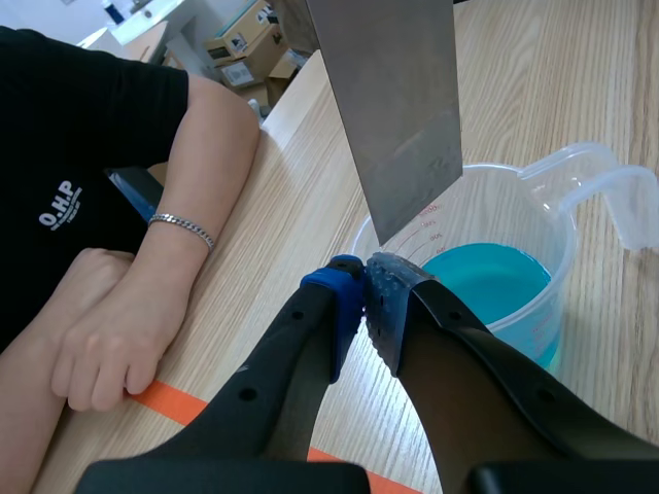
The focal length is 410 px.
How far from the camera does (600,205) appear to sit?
24.4 centimetres

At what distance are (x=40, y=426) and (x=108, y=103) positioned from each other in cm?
32.0

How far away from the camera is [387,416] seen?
0.224 m

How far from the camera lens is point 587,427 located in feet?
0.200

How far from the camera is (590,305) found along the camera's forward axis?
0.211 meters

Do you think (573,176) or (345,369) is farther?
(345,369)

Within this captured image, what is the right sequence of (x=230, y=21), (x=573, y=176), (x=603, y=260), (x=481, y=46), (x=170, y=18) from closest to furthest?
(x=573, y=176)
(x=603, y=260)
(x=481, y=46)
(x=170, y=18)
(x=230, y=21)

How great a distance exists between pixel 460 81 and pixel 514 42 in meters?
0.065

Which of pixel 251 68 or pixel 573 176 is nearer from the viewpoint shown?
pixel 573 176

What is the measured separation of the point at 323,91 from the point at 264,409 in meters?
0.500

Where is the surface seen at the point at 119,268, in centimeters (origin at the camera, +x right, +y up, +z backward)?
(-19.3, -1.1, -36.6)

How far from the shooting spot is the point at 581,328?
0.676ft

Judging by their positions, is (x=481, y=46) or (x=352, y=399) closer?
(x=352, y=399)

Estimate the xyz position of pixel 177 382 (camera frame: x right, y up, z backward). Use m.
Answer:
(-0.120, -0.098, -0.313)

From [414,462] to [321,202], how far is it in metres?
0.233

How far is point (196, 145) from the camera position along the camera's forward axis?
0.427 metres

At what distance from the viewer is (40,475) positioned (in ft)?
1.037

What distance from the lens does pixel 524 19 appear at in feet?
1.336

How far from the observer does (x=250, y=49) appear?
172.4 centimetres

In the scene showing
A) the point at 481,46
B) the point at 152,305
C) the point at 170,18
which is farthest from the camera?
the point at 170,18

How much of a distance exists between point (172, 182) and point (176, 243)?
0.079 metres

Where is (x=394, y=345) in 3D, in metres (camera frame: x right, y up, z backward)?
(0.017, -0.024, -0.109)

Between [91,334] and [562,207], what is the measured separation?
1.048ft
